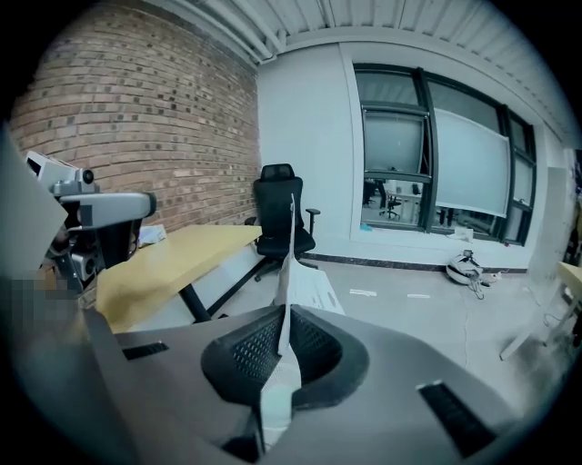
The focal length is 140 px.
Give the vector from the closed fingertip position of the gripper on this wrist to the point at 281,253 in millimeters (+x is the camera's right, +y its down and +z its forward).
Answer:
(-77, 80, 992)

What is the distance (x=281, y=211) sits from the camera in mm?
1429

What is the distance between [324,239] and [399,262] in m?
0.946

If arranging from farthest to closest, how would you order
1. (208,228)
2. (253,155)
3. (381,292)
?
1. (253,155)
2. (381,292)
3. (208,228)

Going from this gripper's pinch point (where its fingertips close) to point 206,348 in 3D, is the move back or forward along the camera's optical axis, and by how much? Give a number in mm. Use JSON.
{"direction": "back", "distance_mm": 64}

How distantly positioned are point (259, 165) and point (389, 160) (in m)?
1.610

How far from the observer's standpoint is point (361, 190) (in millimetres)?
1258

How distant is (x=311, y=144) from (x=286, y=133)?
31.7cm

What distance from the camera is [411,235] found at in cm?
135.9

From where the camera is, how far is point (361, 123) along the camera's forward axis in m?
1.021

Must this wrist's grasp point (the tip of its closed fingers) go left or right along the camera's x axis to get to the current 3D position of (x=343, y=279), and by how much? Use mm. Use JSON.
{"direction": "right", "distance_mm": 535}

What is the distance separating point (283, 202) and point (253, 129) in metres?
0.934

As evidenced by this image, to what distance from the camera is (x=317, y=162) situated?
131.1 centimetres

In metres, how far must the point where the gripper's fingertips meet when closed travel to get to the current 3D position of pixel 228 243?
0.393

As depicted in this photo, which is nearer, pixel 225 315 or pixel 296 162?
pixel 225 315

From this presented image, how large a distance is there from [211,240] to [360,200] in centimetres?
135.8

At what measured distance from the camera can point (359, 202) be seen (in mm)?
1308

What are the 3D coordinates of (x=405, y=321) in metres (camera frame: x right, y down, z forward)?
(0.856, 0.639, 0.758)

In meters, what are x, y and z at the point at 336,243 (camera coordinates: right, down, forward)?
(0.526, 0.074, 1.552)

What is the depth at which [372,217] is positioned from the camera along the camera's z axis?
5.520ft

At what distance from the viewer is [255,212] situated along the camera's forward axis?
60.46 inches

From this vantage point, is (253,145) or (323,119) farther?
(253,145)

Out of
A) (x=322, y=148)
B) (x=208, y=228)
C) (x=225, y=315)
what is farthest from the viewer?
(x=322, y=148)

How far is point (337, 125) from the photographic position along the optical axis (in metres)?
1.107

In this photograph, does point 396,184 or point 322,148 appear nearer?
point 322,148

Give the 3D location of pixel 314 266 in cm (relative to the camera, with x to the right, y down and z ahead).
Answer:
(24.0, 31.2, 143.9)

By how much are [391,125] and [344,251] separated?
168.0cm
